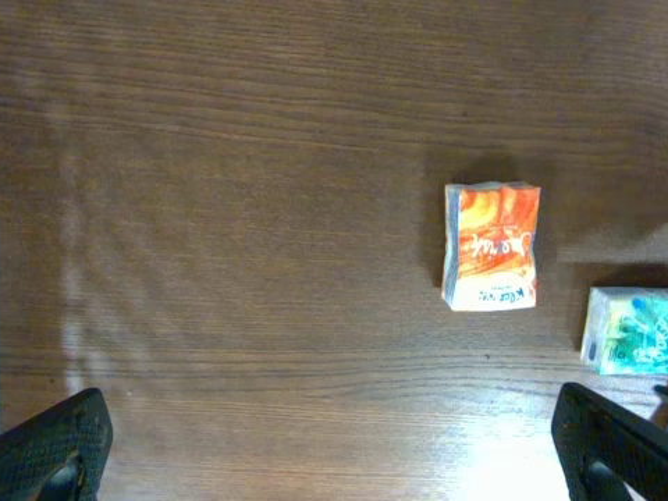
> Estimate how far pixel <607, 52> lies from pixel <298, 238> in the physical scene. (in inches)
The 3D distance between pixel <298, 238> and pixel <607, 52> comes to 8.7 inches.
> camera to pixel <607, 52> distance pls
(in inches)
The z-distance from the camera to pixel <607, 52> is 10.7 inches.
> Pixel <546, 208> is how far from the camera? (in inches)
The image puts pixel <546, 208> at a depth of 11.5 inches.
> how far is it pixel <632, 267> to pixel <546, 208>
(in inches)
In the real scene, pixel <632, 267> and pixel <546, 208> are separated by 3.0 inches, point to point.
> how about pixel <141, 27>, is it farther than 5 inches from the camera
Yes.
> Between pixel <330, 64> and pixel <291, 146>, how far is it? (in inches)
The estimated distance from pixel <330, 64> to pixel <291, 146> is 2.1 inches.
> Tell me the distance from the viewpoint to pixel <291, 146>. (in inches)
The image puts pixel <291, 146> at a depth of 11.0 inches.
